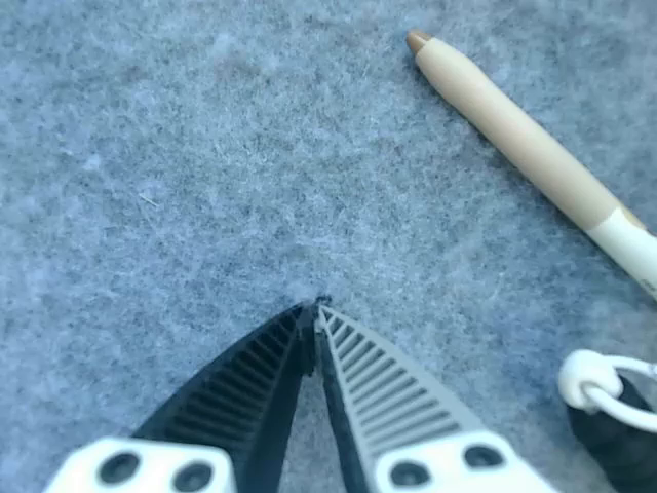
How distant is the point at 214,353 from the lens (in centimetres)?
12.8

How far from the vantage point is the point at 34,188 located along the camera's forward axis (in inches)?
5.26

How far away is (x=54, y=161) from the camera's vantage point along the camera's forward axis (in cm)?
13.4

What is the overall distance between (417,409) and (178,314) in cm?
7.3

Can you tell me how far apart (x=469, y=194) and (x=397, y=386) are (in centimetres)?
5.8

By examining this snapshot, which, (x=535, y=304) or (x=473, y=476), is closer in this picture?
(x=473, y=476)

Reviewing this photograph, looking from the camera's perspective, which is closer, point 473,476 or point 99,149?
point 473,476

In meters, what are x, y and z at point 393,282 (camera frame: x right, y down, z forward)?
(0.018, 0.010, 0.125)

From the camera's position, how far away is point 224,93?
13.0 centimetres

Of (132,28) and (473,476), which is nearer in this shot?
(473,476)

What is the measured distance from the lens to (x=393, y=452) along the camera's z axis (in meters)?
0.073

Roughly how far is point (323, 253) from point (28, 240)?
85mm

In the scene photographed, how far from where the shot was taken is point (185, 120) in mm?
130

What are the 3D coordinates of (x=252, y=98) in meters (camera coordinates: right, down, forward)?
(-0.021, -0.041, 0.129)

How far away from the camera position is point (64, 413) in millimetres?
131

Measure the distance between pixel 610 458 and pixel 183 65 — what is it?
0.477ft

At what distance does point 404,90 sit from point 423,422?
0.280ft

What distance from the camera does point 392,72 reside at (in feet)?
0.415

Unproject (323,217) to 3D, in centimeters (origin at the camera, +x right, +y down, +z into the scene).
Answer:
(-0.1, -0.8, 12.7)

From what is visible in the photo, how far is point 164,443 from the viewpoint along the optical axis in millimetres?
79

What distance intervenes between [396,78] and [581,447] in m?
0.109
